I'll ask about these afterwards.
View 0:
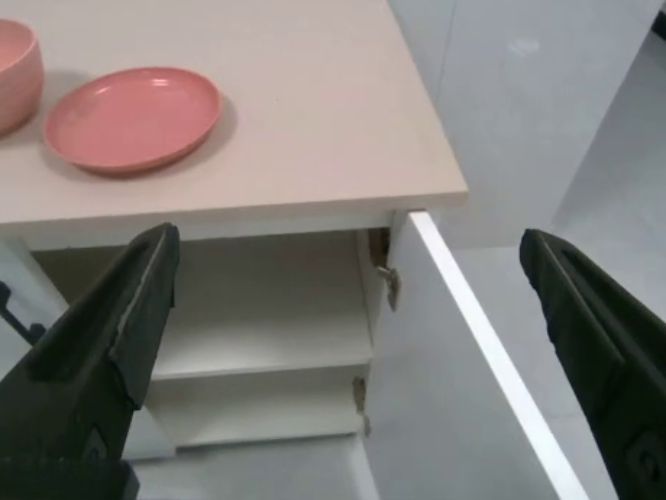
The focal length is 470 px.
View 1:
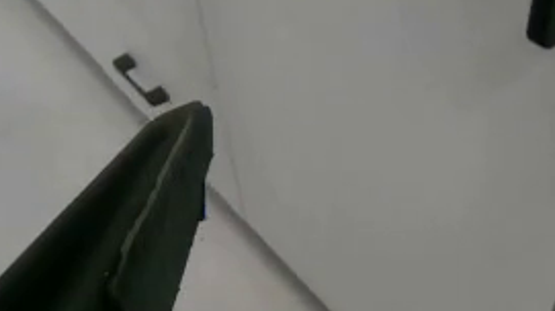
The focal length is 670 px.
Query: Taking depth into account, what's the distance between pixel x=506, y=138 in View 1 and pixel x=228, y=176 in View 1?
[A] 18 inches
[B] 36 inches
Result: [A]
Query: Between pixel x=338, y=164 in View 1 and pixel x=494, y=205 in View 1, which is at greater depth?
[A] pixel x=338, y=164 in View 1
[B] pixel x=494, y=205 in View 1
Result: [A]
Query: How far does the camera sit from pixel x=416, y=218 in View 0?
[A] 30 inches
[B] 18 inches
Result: [B]
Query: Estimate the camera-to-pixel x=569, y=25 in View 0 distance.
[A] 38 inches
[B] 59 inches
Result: [A]
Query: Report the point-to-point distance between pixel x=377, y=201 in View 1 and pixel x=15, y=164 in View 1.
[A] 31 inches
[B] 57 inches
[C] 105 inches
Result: [A]
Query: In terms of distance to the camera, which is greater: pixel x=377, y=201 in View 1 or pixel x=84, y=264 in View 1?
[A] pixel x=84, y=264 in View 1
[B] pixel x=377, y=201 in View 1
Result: [B]
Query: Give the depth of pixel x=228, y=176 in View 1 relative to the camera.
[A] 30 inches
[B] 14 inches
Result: [A]
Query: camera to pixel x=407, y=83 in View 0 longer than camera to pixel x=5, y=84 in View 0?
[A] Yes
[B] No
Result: [A]
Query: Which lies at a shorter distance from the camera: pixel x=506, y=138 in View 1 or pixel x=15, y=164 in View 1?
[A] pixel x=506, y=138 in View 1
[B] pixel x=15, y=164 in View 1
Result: [A]
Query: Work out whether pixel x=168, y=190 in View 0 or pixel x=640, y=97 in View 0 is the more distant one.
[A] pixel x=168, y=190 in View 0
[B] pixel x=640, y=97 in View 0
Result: [B]
